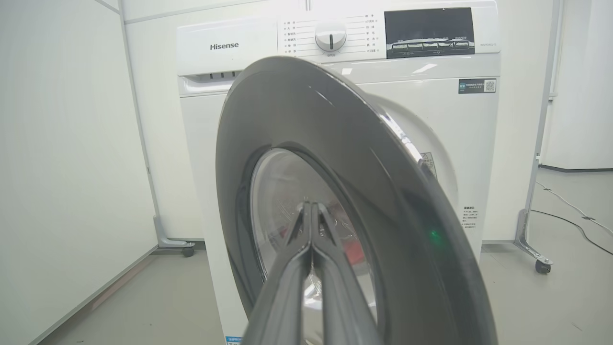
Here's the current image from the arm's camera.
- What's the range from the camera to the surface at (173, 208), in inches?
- 40.5in.
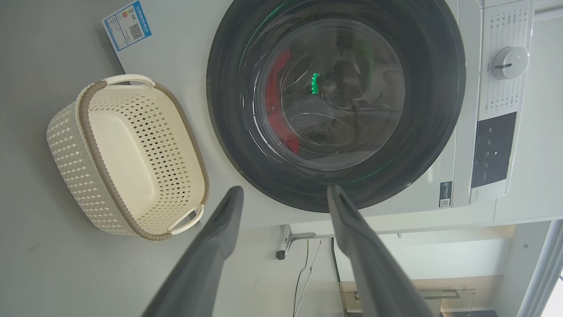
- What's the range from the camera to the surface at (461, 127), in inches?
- 15.4in.
